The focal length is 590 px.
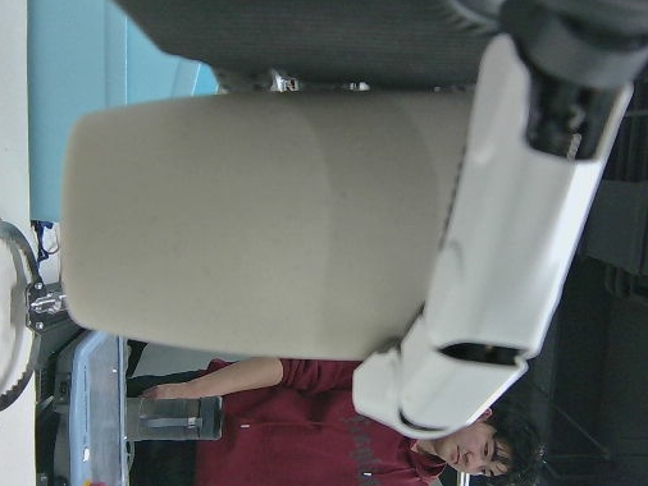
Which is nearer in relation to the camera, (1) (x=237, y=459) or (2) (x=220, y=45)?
(2) (x=220, y=45)

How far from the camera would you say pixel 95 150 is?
111mm

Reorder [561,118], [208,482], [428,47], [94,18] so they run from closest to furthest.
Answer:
[561,118], [428,47], [94,18], [208,482]

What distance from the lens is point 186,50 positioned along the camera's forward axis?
0.10 m

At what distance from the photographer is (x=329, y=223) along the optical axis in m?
0.10

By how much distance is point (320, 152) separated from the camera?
4.07 inches

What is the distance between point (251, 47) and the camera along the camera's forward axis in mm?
97

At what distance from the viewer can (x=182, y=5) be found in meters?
0.09

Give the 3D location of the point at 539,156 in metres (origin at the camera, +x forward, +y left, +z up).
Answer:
(0.073, -0.027, 0.011)

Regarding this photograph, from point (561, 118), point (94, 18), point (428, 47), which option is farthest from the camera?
point (94, 18)

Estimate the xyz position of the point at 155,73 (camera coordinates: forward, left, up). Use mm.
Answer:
(548, 156, 158)

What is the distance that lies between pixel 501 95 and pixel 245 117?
0.165 feet

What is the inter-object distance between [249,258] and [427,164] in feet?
0.11

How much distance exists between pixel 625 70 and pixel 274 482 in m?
1.53

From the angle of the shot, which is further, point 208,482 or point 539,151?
point 208,482

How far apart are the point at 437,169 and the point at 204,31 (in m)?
0.04

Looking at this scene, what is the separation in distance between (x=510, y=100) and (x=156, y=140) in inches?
2.55

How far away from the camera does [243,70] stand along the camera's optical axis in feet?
0.35

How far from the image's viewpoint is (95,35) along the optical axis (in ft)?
1.76

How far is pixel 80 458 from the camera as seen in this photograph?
669 millimetres

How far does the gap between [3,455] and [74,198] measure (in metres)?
0.49

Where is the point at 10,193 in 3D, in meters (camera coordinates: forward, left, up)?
(0.503, 0.267, 0.042)

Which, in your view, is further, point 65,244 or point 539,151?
point 65,244
